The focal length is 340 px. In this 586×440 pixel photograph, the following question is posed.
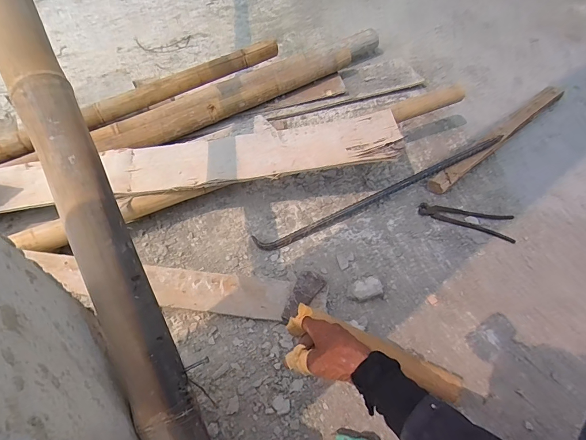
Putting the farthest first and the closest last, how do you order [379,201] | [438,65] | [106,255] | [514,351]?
[438,65] > [379,201] > [514,351] > [106,255]

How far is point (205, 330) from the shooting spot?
70.0cm

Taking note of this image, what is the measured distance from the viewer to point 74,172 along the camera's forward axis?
40.2 centimetres

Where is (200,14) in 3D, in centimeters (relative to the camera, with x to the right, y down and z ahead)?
(-45.6, -101.2, 169.6)

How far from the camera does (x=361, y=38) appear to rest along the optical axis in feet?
4.092

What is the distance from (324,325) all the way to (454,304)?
1.166 feet

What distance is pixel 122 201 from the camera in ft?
2.577

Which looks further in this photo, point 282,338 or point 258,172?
point 258,172

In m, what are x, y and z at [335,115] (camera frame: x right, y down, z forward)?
(0.140, -0.341, 1.122)

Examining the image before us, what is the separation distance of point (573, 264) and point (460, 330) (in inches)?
11.86

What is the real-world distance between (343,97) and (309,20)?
67.5 cm

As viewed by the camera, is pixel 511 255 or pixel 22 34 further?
pixel 511 255

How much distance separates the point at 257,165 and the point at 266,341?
15.33 inches

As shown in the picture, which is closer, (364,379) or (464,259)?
(364,379)

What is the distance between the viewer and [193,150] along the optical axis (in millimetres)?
868

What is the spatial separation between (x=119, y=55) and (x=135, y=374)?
61.54 inches

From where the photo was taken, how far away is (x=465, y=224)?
2.671ft

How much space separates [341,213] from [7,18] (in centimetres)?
66.8

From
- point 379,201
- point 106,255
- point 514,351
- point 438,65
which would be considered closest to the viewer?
point 106,255

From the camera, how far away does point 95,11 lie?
5.997ft

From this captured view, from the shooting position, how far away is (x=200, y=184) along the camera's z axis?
0.788 m

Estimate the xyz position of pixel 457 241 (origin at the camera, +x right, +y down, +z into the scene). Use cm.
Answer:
(37.8, 4.8, 78.8)

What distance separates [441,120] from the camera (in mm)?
1052
